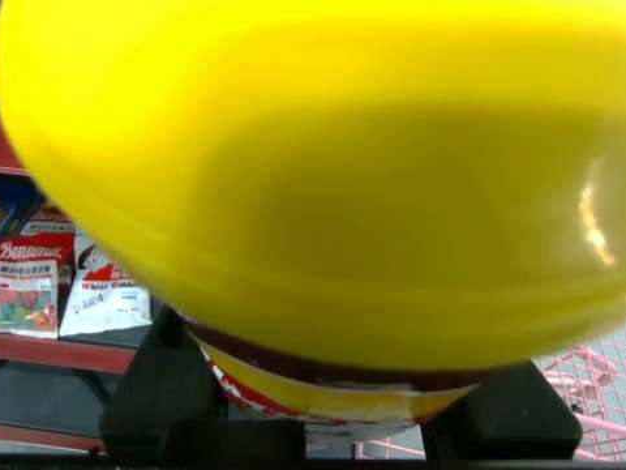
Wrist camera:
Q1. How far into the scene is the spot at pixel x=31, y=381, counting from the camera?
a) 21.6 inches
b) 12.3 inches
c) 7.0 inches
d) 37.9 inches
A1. d) 37.9 inches

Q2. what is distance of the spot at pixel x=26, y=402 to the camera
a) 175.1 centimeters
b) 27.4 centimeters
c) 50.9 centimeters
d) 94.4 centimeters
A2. d) 94.4 centimeters

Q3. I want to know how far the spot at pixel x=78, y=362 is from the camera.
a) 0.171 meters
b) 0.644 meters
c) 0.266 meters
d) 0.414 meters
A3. b) 0.644 meters

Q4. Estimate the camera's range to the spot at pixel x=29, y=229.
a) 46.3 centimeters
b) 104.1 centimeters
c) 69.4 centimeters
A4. c) 69.4 centimeters

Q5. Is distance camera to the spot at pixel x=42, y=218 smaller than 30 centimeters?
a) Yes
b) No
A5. b) No

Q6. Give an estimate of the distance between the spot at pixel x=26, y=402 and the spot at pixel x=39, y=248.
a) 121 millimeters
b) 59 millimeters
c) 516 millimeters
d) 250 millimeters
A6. c) 516 millimeters

